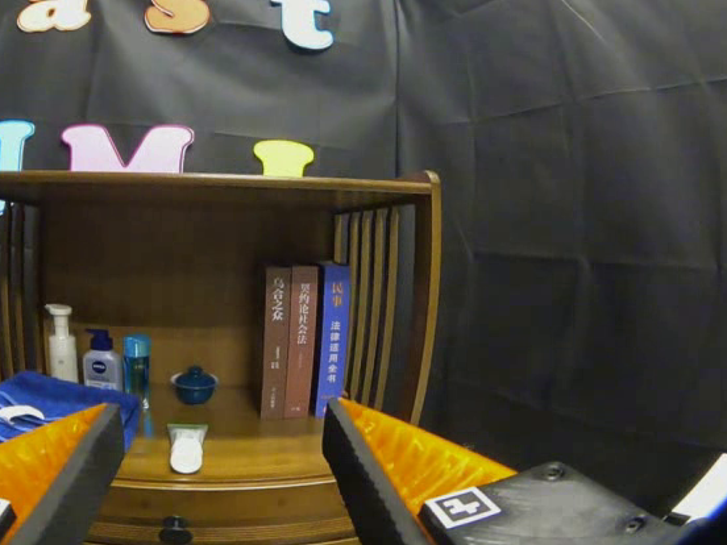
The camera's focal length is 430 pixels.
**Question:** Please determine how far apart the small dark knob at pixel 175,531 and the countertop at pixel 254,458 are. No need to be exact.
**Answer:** 14cm

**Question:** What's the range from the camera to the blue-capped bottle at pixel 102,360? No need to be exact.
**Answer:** 55cm

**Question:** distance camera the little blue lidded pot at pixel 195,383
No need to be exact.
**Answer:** 60cm

